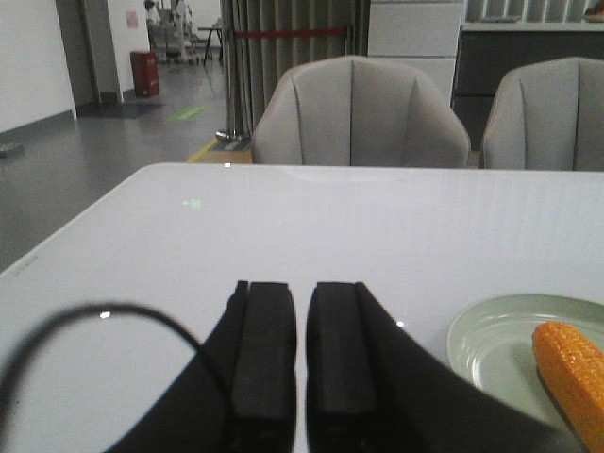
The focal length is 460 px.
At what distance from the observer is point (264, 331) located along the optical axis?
92 millimetres

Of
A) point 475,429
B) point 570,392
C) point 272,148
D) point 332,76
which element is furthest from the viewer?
point 332,76

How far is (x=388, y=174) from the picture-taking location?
2.779 feet

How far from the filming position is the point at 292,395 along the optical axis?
77 mm

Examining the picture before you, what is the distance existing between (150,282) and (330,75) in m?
0.783

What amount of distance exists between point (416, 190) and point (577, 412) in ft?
1.632

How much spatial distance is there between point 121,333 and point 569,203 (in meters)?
0.642

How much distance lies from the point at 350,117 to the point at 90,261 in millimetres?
763

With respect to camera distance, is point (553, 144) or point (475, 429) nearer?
point (475, 429)

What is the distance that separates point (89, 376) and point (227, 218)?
0.318 meters

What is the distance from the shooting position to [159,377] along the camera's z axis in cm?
36.8

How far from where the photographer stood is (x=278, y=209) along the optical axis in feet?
2.278

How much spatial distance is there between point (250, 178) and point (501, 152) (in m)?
0.592

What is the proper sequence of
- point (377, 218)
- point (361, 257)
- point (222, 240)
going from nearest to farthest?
point (361, 257)
point (222, 240)
point (377, 218)

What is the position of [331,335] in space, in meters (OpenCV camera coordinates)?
(0.006, 0.027, 0.095)

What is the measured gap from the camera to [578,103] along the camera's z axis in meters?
1.099

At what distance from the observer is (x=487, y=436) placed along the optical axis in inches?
2.40

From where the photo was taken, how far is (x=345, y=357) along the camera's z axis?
89 mm

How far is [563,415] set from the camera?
0.319 meters

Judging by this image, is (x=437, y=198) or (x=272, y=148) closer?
(x=437, y=198)

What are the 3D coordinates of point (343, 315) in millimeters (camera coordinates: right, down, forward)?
(9, 24, 102)

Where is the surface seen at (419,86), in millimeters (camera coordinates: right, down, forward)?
(274, -280, 1092)

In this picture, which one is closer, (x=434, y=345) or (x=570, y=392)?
(x=570, y=392)
